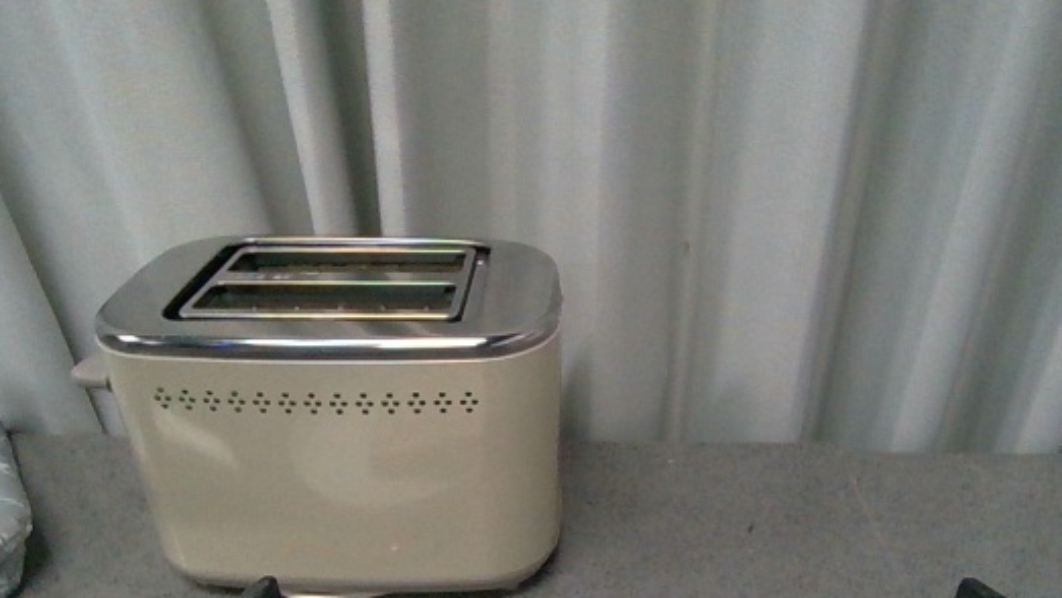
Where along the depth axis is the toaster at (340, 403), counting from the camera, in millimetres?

Approximately 414 mm.

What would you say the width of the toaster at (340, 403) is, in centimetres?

Best guess: 23.5 cm.

